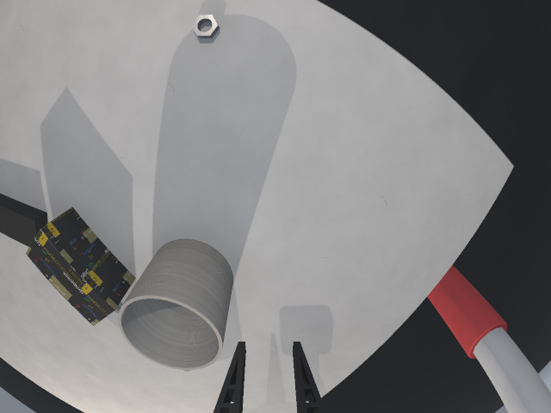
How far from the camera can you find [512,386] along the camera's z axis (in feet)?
0.73

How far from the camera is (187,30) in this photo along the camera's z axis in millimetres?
196

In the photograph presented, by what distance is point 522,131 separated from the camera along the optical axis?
910 mm

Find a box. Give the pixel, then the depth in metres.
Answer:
(80,266), 0.219 metres

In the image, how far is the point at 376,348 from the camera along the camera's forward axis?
1.106 feet

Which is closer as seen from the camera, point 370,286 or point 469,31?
point 370,286

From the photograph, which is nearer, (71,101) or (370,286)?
(71,101)

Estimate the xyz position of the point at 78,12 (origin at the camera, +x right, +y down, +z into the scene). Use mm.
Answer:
(-198, -195, 176)

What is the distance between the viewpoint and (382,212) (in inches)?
10.30

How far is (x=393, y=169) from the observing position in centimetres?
24.6

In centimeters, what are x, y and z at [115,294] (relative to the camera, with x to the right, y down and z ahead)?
(-16.5, 9.1, 24.1)

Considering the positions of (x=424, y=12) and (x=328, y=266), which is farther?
(x=424, y=12)

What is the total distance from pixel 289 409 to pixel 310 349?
0.18m

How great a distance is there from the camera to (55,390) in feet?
1.35

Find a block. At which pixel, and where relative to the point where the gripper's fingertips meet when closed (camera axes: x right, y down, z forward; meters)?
[20,220], offset (-0.300, -0.046, 0.115)

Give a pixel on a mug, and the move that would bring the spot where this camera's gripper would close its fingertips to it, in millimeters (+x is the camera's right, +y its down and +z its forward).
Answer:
[173,324], offset (-105, 63, 148)

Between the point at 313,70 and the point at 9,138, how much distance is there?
35.7 centimetres

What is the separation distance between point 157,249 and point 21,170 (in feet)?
0.68

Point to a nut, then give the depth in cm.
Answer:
(201, 21), 18.9 cm

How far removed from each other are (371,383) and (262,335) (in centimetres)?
166.4

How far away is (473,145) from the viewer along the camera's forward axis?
238 mm
